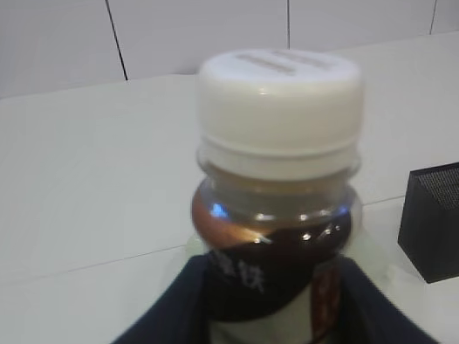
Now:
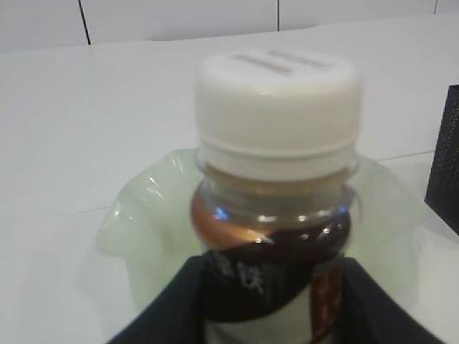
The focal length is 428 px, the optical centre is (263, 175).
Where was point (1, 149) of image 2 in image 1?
[79, 195]
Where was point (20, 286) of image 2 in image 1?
[121, 313]
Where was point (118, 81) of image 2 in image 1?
[156, 122]
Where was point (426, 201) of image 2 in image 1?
[398, 241]
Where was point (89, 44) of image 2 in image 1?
[126, 79]
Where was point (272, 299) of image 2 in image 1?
moved
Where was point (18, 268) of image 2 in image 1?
[117, 299]
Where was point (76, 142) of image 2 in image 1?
[134, 188]
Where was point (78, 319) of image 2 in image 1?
hidden
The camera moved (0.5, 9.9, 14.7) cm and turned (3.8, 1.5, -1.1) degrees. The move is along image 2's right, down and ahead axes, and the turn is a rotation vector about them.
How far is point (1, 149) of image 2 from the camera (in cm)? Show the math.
In image 1: (79, 195)
Lens distortion: small
Corrected for the turn = (79, 195) rotated by (-3.8, -1.5, 1.1) degrees = (64, 220)
Disparity in y = 220 - 149 = 71 px
Pixels from centre = 220 - 175 = 45 px
Depth = (focal length * move down - pixels from centre * move ahead) / disparity = (428 * 9.9 - 45 * 14.7) / 71 = (4237.2 - 661.5) / 71 = 3575.7 / 71 = 50.4 cm
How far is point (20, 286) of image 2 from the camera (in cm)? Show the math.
In image 1: (121, 313)
Lens distortion: small
Corrected for the turn = (121, 313) rotated by (-3.8, -1.5, 1.1) degrees = (102, 344)
Disparity in x = 102 - 20 = 82 px
Pixels from centre = 102 - 263 = -161 px
Depth = (focal length * move right - pixels from centre * move ahead) / disparity = (428 * 0.5 - (-161) * 14.7) / 82 = (214 - (-2366.7)) / 82 = 2580.7 / 82 = 31.5 cm
